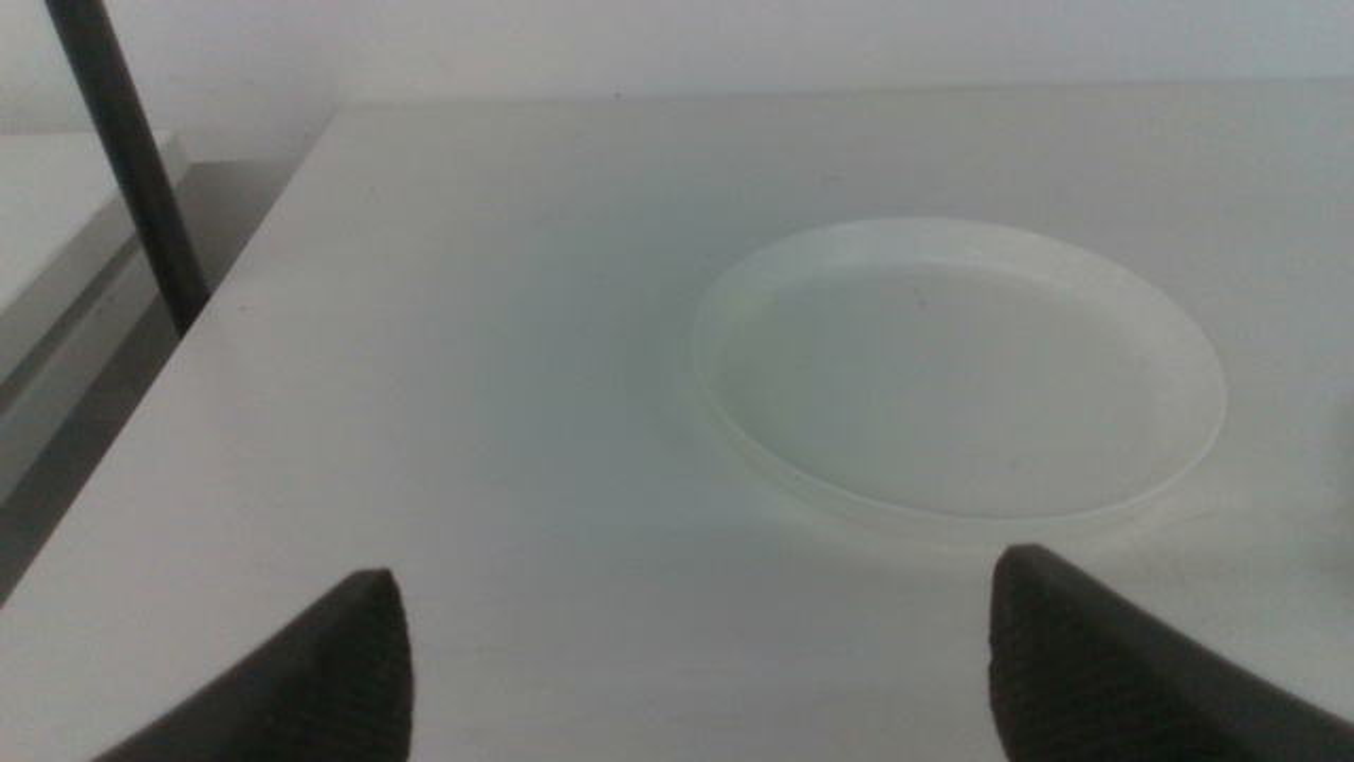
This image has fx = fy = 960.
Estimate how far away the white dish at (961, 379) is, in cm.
34.5
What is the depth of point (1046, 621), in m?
0.103
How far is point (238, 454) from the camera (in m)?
0.348
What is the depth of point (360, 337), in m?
0.407
